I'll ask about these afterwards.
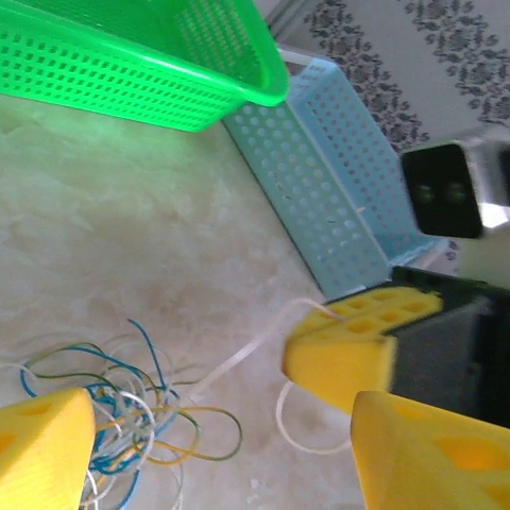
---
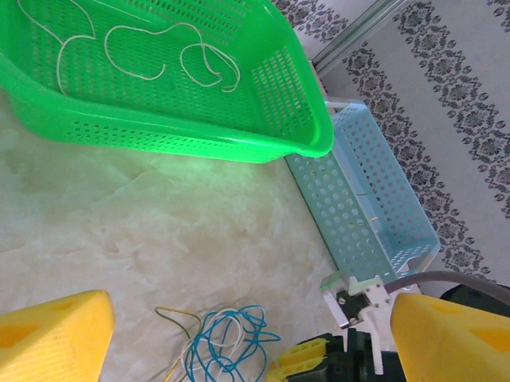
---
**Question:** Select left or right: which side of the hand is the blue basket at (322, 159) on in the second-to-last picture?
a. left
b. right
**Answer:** b

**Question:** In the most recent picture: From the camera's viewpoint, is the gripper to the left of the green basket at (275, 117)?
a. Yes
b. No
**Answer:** a

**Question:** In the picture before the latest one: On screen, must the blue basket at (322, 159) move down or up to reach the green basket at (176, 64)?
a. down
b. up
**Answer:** b

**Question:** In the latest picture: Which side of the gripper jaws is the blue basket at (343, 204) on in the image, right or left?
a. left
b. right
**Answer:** b

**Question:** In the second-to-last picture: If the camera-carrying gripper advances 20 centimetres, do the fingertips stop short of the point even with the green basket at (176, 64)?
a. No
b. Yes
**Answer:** b

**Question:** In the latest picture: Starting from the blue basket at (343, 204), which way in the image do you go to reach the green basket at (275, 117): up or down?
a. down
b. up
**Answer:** b

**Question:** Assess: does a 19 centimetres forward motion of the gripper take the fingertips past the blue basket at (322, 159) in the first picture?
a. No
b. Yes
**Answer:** a

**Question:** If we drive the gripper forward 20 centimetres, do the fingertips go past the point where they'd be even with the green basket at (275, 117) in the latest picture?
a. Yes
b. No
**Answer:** b

